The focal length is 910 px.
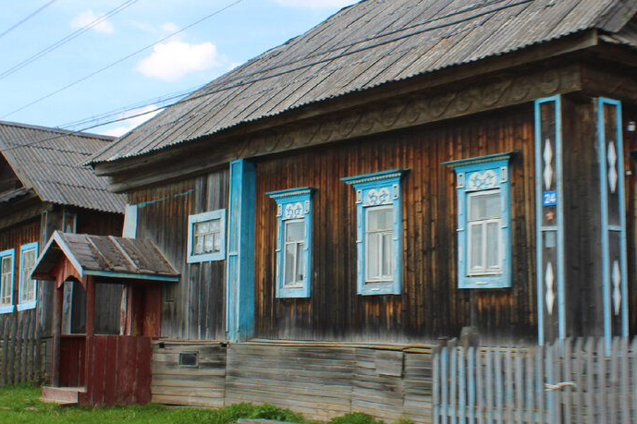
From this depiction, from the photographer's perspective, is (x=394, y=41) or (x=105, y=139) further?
(x=105, y=139)

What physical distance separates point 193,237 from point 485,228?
6648 mm

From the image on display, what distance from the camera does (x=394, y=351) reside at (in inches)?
439

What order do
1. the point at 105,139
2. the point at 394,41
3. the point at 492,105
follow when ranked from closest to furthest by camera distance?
the point at 492,105, the point at 394,41, the point at 105,139

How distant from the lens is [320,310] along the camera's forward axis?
43.3 ft

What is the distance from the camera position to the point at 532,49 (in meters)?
9.65

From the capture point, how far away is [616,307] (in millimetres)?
9445

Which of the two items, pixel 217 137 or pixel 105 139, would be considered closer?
pixel 217 137

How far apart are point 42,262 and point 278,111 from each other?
17.7ft

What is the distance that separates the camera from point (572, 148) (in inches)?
381

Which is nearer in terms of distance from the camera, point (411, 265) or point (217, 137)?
point (411, 265)

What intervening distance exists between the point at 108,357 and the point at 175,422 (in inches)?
103

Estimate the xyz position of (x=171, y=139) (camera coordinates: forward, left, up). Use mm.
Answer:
(15839, 2493, 1230)

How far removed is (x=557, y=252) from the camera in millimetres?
9484

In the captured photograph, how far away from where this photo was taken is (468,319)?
10.9 meters

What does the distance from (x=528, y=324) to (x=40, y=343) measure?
36.0 ft

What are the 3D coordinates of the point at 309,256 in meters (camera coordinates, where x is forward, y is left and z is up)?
(13.49, 0.13, -0.65)

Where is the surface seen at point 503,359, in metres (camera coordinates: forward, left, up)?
(7.73, -1.59, -1.27)

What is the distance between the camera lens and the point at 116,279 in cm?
1611

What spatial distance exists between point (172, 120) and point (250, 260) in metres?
4.06

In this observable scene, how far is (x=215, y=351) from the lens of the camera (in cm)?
1447

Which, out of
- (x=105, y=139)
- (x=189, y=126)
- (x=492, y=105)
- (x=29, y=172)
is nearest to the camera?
(x=492, y=105)

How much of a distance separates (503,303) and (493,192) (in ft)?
4.34
